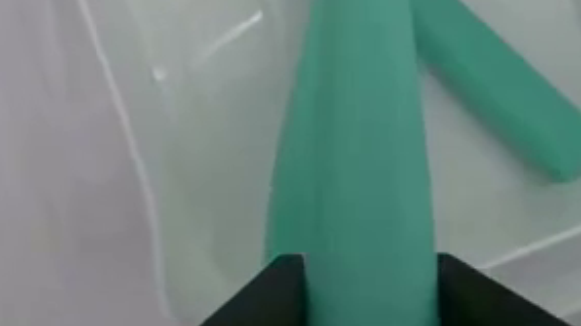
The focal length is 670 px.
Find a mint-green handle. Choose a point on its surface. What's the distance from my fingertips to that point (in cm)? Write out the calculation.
Where the fingertips would meet: at (360, 279), depth ≈ 10.9 cm
Mint-green handle: at (372, 302), depth ≈ 9.3 cm
Ahead = object depth - fingertip depth = 9.3 - 10.9 = -1.6 cm
Right of the fingertips ≈ 0.0 cm
Down from the fingertips ≈ 0.1 cm
Total distance = sqrt(ahead^2 + right^2 + down^2) = sqrt((-1.6)^2 + 0.0^2 + 0.1^2) = 1.6 cm
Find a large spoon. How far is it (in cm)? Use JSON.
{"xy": [487, 72], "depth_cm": 18.4}
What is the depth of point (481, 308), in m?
0.08
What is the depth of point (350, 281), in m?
0.09
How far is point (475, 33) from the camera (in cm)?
18.4
